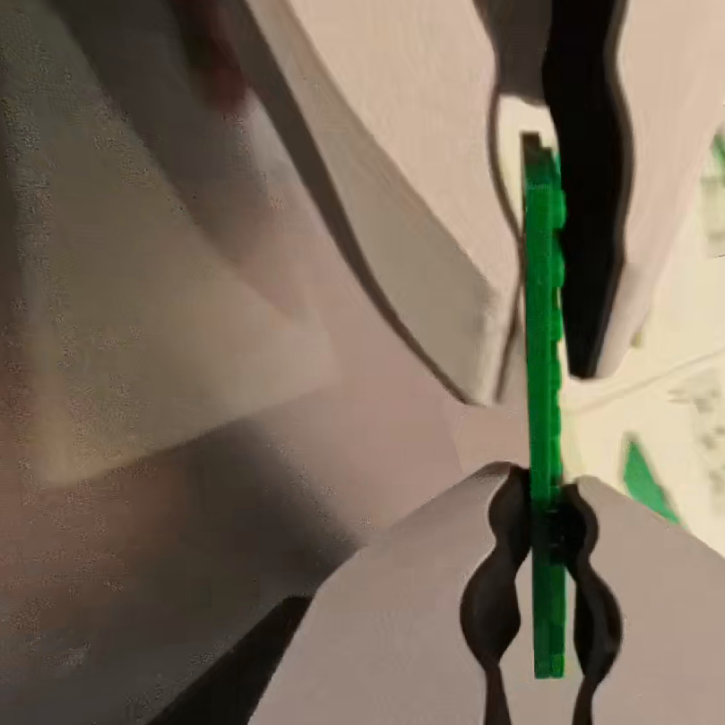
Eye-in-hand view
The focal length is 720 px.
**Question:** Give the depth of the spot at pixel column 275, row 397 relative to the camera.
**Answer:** Approximately 174 millimetres.

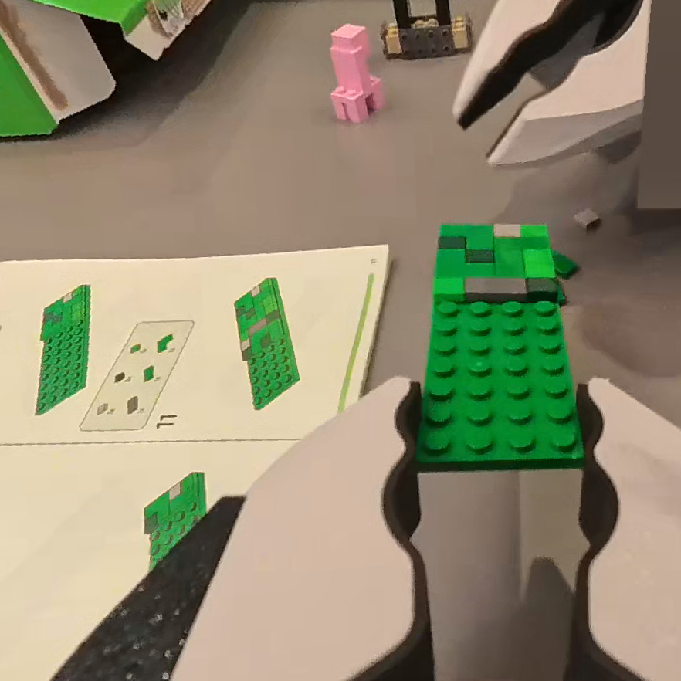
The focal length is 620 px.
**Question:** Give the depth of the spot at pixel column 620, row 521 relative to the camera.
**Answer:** Approximately 79 millimetres.

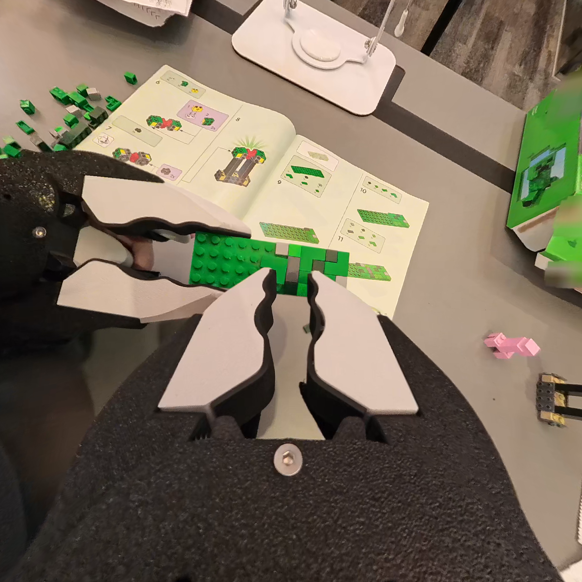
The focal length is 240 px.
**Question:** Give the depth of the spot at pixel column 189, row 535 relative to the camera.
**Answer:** Approximately 40 millimetres.

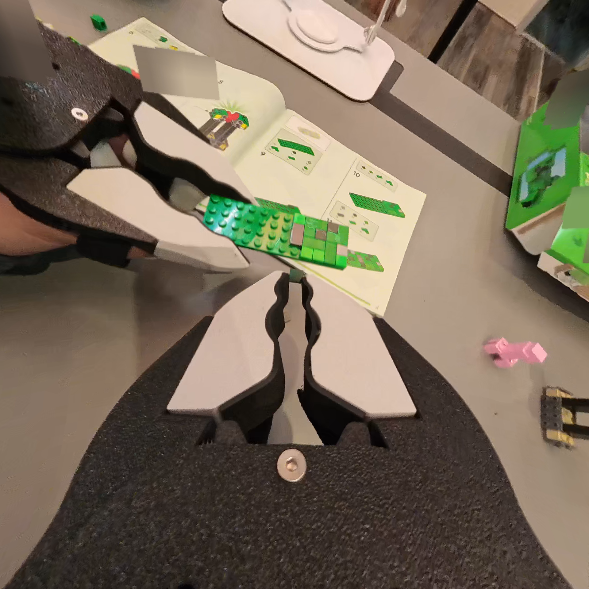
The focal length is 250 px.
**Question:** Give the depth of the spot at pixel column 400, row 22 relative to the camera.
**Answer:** Approximately 1842 millimetres.

